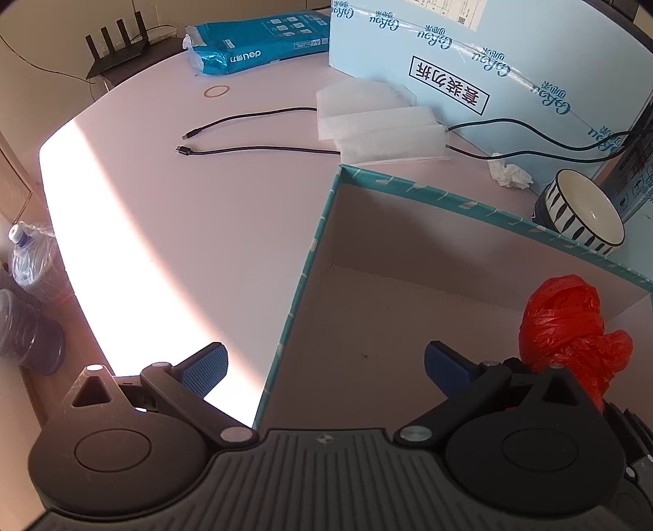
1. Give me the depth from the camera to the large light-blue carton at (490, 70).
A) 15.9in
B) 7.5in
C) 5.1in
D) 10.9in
D) 10.9in
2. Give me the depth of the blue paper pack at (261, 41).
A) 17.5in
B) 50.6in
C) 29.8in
A) 17.5in
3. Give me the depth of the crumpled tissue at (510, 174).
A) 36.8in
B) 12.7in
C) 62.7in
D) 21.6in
B) 12.7in
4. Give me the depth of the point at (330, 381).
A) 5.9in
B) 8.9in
B) 8.9in
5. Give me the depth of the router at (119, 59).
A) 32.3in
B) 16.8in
A) 32.3in
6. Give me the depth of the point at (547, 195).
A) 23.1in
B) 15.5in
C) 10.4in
C) 10.4in
